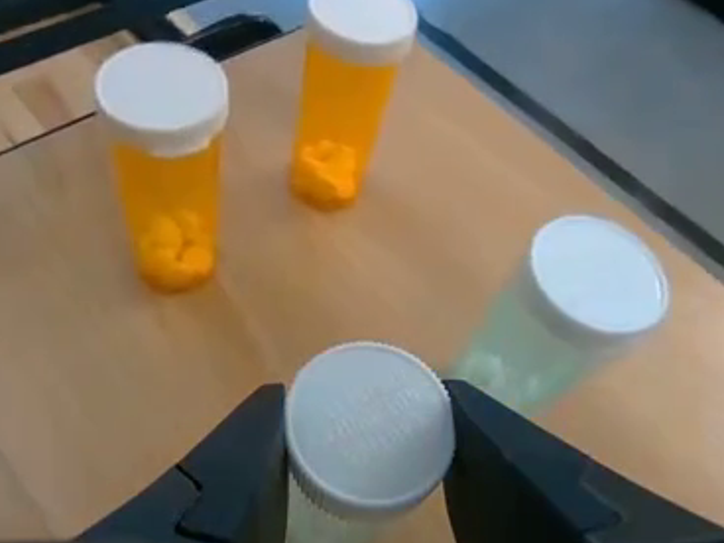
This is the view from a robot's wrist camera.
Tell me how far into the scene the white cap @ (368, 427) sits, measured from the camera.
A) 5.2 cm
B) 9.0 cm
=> B)
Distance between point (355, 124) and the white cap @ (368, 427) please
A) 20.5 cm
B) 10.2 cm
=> B)
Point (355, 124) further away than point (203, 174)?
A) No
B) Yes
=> B)
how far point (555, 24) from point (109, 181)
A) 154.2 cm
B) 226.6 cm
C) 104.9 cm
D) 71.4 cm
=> B)
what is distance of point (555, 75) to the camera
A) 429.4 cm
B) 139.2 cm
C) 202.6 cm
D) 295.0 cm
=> C)
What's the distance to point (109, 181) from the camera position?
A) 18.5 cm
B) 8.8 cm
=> A)
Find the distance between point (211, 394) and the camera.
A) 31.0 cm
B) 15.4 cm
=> B)
